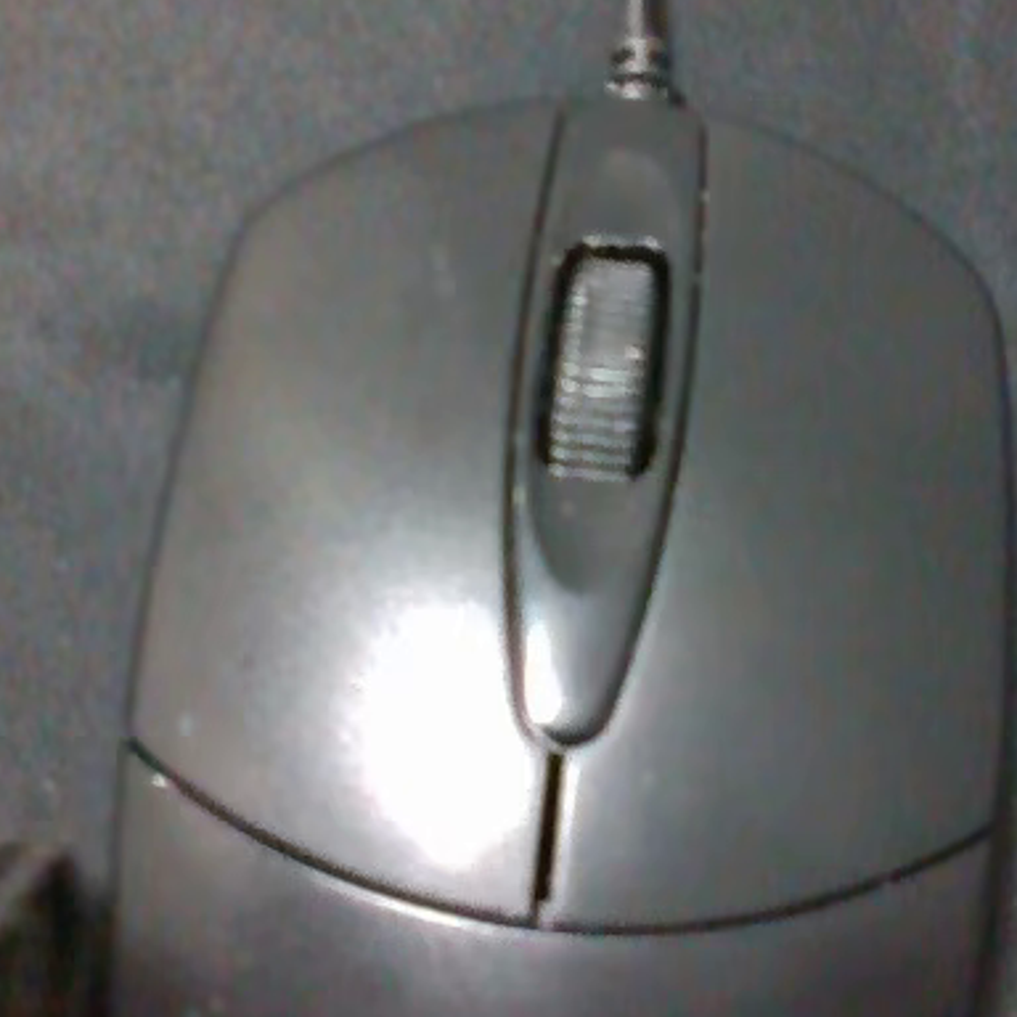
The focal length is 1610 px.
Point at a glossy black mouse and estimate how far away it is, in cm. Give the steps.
Location: (562, 764)
Endpoints: (147, 619), (1002, 649)
Span in the image = sqrt((1002 - 147)**2 + (649 - 619)**2) = 856 px
Physical span ~ 5.8 cm
Depth = focal length * physical span / span in the image = 1610 * 5.8 / 856 = 10.9 cm
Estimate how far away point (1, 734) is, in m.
0.140
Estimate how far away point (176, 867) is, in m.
0.102
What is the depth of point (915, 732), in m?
0.105
